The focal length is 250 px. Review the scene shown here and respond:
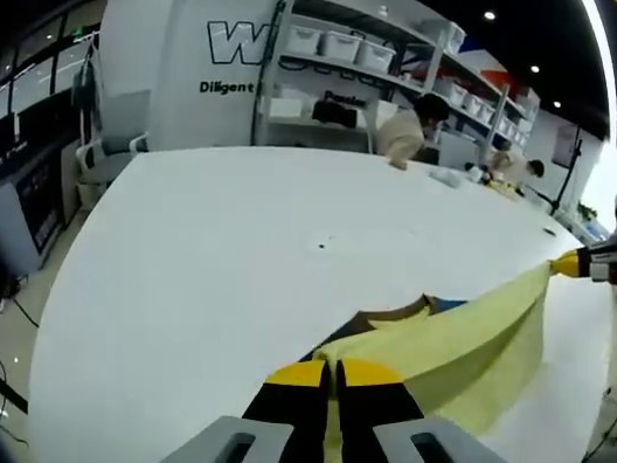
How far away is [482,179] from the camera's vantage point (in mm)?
1136

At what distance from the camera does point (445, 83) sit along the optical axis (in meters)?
2.112

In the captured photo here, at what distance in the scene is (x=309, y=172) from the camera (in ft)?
2.322

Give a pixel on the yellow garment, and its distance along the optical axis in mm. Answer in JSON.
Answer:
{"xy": [459, 344], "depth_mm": 129}

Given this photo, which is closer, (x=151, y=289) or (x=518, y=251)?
(x=151, y=289)

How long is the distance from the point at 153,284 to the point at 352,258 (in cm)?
30.8

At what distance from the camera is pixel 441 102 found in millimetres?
1316

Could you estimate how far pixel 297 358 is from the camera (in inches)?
9.48

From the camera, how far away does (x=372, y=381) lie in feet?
0.266

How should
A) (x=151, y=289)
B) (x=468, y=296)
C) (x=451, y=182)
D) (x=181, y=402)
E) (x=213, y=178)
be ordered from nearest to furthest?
(x=181, y=402)
(x=151, y=289)
(x=468, y=296)
(x=213, y=178)
(x=451, y=182)

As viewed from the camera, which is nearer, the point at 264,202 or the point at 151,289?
the point at 151,289

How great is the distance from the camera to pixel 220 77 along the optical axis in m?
1.898

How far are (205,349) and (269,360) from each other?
7.2cm

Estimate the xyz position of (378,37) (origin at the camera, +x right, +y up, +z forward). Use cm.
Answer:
(68.9, 219.7, 207.8)

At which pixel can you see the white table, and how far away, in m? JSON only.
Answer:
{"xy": [249, 262], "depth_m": 0.357}

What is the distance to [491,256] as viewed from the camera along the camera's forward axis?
0.484 meters

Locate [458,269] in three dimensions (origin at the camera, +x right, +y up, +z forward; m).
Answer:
(0.292, -0.071, 0.418)

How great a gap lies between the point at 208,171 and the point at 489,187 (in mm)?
1389

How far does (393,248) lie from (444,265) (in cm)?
10.9
